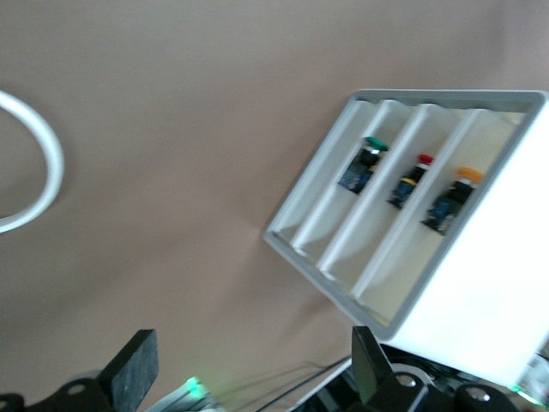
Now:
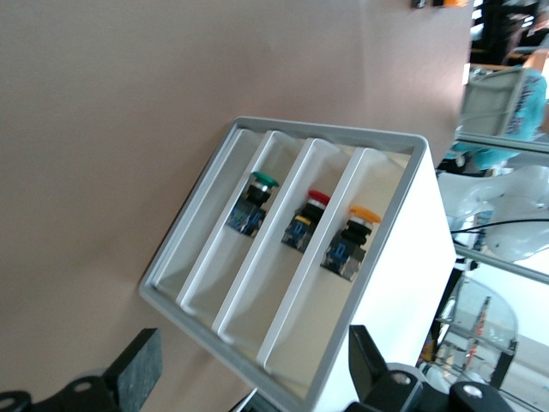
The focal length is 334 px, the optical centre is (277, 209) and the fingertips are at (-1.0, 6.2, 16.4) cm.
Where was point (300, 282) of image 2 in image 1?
[397, 232]
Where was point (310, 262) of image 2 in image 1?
[407, 215]
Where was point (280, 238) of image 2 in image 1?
[385, 197]
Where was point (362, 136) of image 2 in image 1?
[476, 97]
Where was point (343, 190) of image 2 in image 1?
[448, 150]
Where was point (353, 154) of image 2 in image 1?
[464, 116]
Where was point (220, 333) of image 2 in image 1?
[323, 271]
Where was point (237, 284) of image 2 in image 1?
[340, 233]
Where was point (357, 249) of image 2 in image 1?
[459, 208]
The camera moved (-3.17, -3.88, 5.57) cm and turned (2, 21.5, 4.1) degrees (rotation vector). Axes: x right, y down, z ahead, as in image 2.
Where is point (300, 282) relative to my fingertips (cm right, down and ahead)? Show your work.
Match in image 1: (397, 232)
Lens distortion: small
With the camera's turn undone = (397, 232) rotated by (-2, -21.5, -4.1) degrees = (269, 238)
Disparity in y = 238 − 282 = -44 px
Pixels from centre = 238 − 209 = 29 px
Depth = (focal length × move down − pixels from centre × move ahead) / disparity = (334 × (-3.88) − 29 × 5.57) / (-44) = (-1295.92 − 161.53) / (-44) = -1457.45 / (-44) = 33.1 cm
Right of the camera = (x − centre x) × depth / focal length = (300 − 277) × 33.1 / 334 = 2.3 cm
Down from the camera = (y − centre y) × depth / focal length = (282 − 209) × 33.1 / 334 = 7.2 cm
Offset = (right, down, depth) − fingertips = (2.3, 7.2, 33.1) − (-1.0, 6.2, 16.4) = (3.3, 1.0, 16.7) cm
Between the fingers? no
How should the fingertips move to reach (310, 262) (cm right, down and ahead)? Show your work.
Match in image 1: (407, 215)
Lens distortion: small
With the camera's turn undone = (407, 215) rotated by (-2, -21.5, -4.1) degrees = (276, 222)
Disparity in y = 222 − 262 = -40 px
Pixels from centre = 222 − 209 = 13 px
Depth = (focal length × move down − pixels from centre × move ahead) / disparity = (334 × (-3.88) − 13 × 5.57) / (-40) = (-1295.92 − 72.41) / (-40) = -1368.33 / (-40) = 34.2 cm
Right of the camera = (x − centre x) × depth / focal length = (310 − 277) × 34.2 / 334 = 3.4 cm
Down from the camera = (y − centre y) × depth / focal length = (262 − 209) × 34.2 / 334 = 5.4 cm
Offset = (right, down, depth) − fingertips = (3.4, 5.4, 34.2) − (-1.0, 6.2, 16.4) = (4.4, -0.8, 17.8) cm
Between the fingers? no
